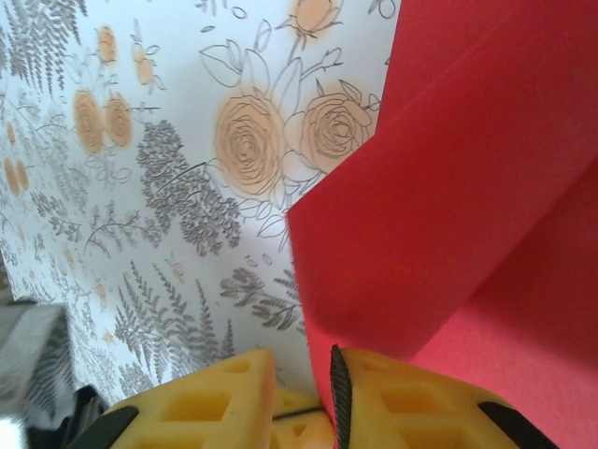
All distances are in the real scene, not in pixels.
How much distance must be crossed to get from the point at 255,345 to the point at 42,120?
9.88 inches

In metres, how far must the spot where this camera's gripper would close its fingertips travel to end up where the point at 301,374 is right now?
0.070

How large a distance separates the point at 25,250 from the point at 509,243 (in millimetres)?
485

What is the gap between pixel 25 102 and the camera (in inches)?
11.64

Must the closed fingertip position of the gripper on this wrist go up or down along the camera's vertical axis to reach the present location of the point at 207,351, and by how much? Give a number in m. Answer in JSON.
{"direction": "down", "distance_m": 0.035}

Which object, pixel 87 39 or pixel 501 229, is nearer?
pixel 501 229

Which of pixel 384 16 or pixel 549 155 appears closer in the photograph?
pixel 549 155

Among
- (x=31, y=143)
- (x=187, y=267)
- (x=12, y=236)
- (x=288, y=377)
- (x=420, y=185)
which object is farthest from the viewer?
(x=12, y=236)

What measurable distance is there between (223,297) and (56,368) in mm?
78

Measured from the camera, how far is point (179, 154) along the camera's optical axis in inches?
6.91

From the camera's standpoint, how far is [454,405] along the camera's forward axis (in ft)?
0.204

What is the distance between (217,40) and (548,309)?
142 millimetres

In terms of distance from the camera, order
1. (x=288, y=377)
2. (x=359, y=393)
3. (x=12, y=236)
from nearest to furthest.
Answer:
(x=359, y=393) → (x=288, y=377) → (x=12, y=236)

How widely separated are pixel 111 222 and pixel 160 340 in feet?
0.280

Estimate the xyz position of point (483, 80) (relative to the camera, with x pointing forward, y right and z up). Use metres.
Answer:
(0.080, 0.040, 0.032)

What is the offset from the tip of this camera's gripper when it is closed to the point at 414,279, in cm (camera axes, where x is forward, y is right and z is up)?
(0.2, 2.8, 2.1)

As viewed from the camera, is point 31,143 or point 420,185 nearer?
point 420,185

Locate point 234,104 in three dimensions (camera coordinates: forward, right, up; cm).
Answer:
(14.4, -2.7, 4.7)

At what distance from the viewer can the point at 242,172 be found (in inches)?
5.92

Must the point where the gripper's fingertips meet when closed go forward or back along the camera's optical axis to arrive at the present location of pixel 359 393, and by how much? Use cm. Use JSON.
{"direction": "back", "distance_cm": 2.6}

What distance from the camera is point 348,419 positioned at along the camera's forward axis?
7.3 centimetres

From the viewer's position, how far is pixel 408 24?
0.096 m

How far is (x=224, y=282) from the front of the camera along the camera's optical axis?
0.176 meters

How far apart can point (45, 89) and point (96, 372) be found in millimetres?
255

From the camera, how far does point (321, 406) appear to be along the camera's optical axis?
152mm

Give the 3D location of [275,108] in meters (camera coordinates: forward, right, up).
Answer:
(0.131, -0.010, 0.042)

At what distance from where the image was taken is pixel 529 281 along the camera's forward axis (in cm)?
9.1
